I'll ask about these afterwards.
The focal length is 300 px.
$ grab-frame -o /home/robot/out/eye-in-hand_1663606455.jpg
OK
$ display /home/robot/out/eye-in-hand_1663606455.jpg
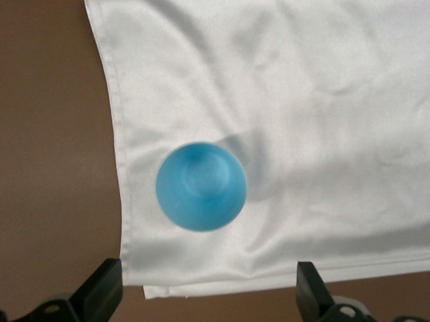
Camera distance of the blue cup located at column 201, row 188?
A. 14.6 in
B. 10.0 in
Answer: B.
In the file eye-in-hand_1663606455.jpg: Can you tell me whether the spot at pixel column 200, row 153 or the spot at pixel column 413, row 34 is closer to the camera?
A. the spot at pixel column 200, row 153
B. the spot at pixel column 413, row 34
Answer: A.
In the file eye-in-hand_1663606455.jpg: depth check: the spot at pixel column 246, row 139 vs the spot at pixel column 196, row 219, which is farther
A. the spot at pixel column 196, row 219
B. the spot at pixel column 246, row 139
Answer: B.
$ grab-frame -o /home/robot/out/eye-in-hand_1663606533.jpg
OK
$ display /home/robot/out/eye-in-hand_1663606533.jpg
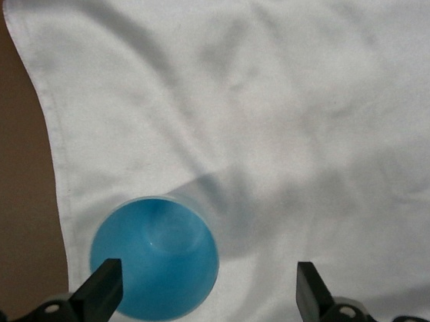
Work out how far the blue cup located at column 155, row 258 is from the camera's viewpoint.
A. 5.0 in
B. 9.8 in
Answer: B.
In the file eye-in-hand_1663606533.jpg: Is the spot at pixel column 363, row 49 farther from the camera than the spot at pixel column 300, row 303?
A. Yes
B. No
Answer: A.
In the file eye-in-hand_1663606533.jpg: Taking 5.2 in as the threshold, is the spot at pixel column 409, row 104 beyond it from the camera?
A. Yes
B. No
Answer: A.
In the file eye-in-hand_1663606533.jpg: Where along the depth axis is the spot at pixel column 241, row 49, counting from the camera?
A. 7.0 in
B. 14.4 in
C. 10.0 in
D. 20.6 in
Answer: C.
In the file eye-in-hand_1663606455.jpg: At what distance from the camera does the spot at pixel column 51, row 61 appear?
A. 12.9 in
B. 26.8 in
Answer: A.
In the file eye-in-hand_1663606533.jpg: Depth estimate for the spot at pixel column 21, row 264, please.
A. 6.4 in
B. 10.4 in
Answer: B.
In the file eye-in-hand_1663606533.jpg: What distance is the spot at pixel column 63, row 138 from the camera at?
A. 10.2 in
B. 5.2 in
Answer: A.
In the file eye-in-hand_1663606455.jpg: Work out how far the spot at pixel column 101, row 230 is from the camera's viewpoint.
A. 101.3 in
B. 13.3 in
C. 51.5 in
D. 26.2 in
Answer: B.
